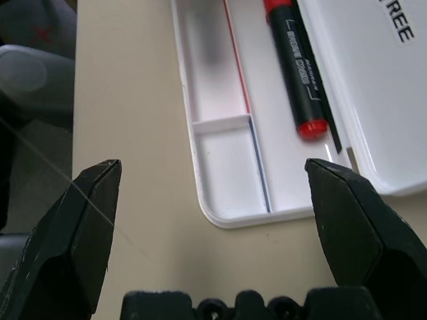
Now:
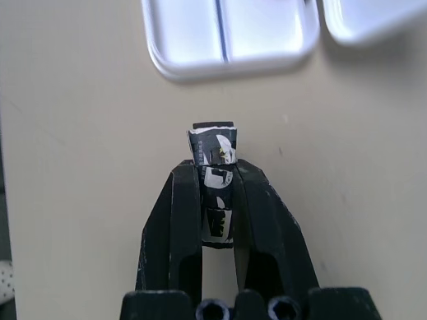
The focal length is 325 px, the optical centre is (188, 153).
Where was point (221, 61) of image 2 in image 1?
[265, 212]
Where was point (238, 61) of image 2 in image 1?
[280, 211]
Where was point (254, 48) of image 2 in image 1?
[296, 198]
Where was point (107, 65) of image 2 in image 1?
[163, 217]
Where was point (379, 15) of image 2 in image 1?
[411, 172]
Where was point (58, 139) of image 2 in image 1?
[118, 287]
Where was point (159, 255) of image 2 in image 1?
on the gripper
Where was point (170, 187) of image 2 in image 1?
on the gripper
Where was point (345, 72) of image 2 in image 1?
hidden
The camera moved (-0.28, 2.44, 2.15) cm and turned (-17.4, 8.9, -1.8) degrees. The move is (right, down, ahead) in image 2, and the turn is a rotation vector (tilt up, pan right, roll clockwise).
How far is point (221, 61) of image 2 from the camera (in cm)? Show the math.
Same point in image 1: (265, 212)
Lens distortion: small
Without the rotation = (265, 212) rotated by (17.4, -8.9, 1.8) degrees = (212, 114)
Shift in y = 114 - 61 = 53 px
Pixels from centre = 114 - 153 = -39 px
Depth = (focal length × move down - pixels from centre × move ahead) / shift = (325 × 2.44 - (-39) × 2.15) / 53 = (793 - (-83.85)) / 53 = 876.85 / 53 = 16.5 cm
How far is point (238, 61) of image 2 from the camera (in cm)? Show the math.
Same point in image 1: (280, 211)
Lens distortion: small
Without the rotation = (280, 211) rotated by (17.4, -8.9, 1.8) degrees = (226, 113)
Shift in y = 113 - 61 = 52 px
Pixels from centre = 113 - 153 = -40 px
Depth = (focal length × move down - pixels from centre × move ahead) / shift = (325 × 2.44 - (-40) × 2.15) / 52 = (793 - (-86)) / 52 = 879 / 52 = 16.9 cm
